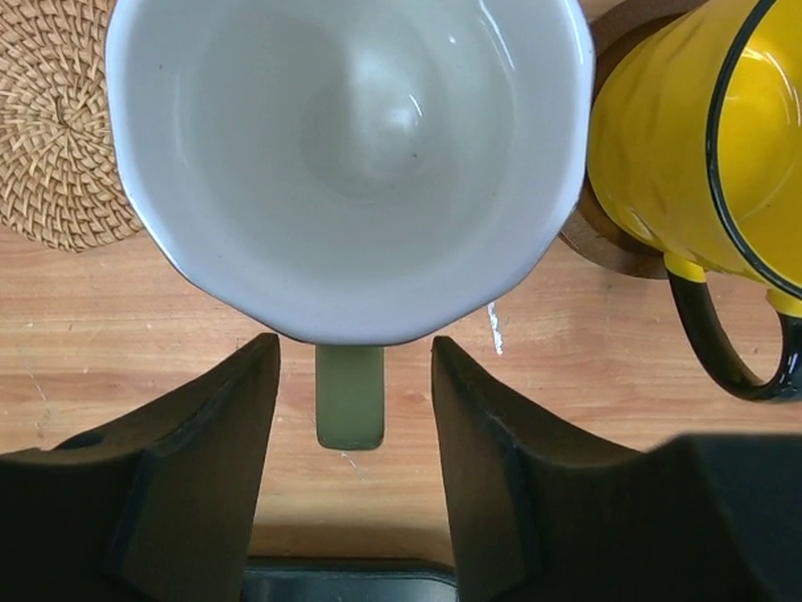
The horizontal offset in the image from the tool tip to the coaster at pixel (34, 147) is 13 cm left.
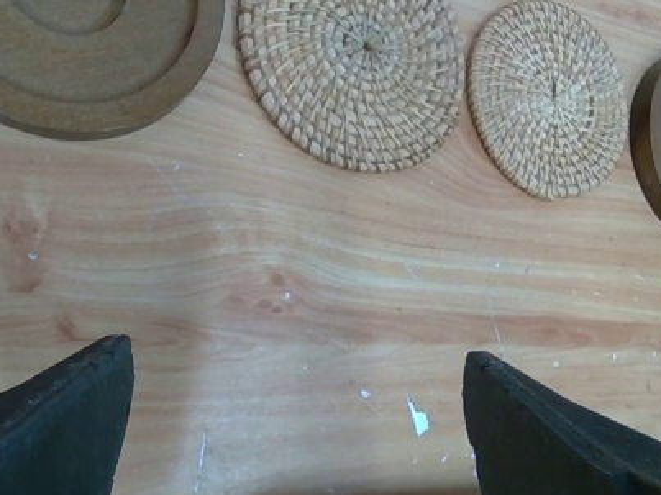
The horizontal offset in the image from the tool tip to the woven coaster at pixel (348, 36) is 2 cm right.
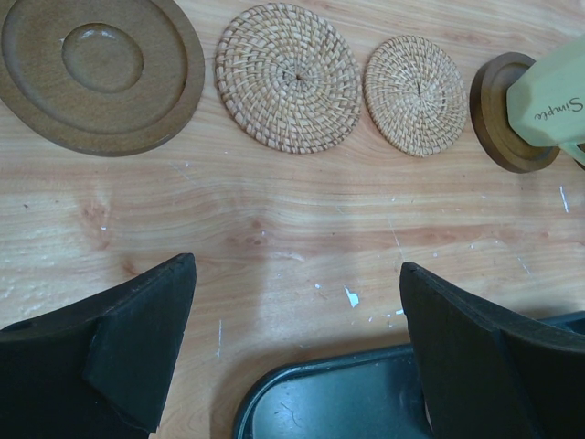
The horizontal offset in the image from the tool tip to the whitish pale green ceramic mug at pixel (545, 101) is 19 cm right.
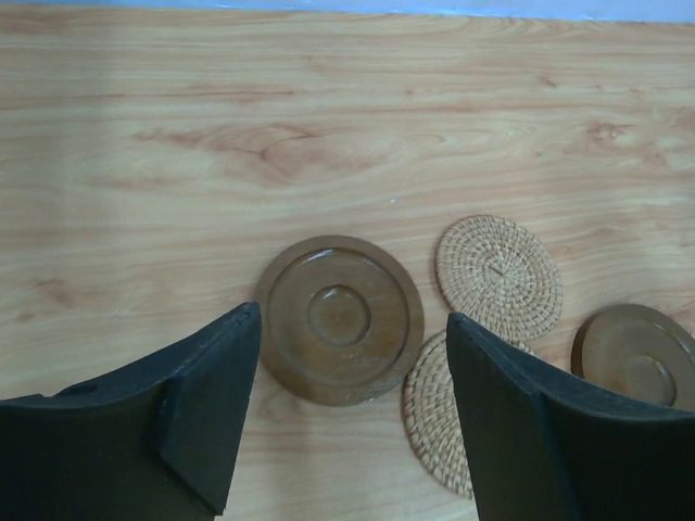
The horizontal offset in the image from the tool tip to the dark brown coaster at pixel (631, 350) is 20 cm right.
